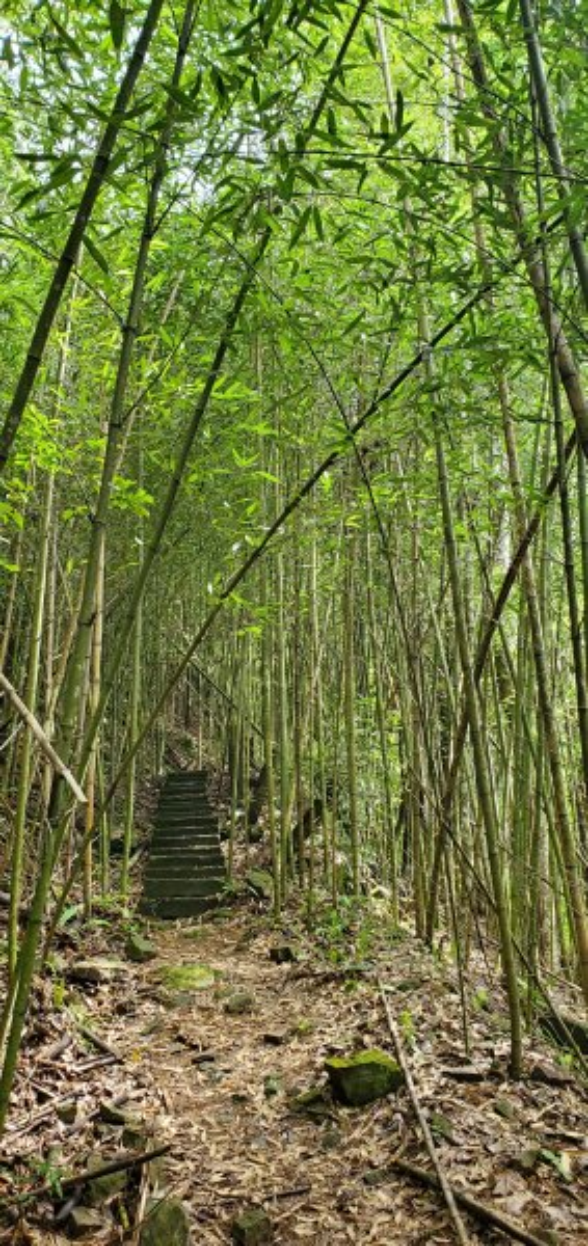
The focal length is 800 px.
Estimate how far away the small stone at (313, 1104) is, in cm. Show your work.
Opposite edges: (288, 1105), (331, 1105)
Real span: about 14.3 cm
Span in pixels = 331 - 288 = 43 px
Depth = focal length * real span / span in pixels = 800 * 14.3 / 43 = 266.0 cm
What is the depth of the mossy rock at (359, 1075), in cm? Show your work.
Opposite edges: (330, 1086), (401, 1069)
Real span: about 23.4 cm
Span in pixels = sqrt((401 - 330)^2 + (1086 - 1069)^2) = 73 px
Depth = focal length * real span / span in pixels = 800 * 23.4 / 73 = 256.4 cm
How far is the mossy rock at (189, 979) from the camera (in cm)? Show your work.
Opposite edges: (162, 978), (216, 979)
Real span: about 27.7 cm
Span in pixels = sqrt((216 - 162)^2 + (979 - 978)^2) = 54 px
Depth = focal length * real span / span in pixels = 800 * 27.7 / 54 = 410.4 cm
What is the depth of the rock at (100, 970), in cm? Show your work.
Opposite edges: (66, 973), (128, 970)
Real span: about 28.6 cm
Span in pixels = sqrt((128 - 66)^2 + (973 - 970)^2) = 62 px
Depth = focal length * real span / span in pixels = 800 * 28.6 / 62 = 369.0 cm
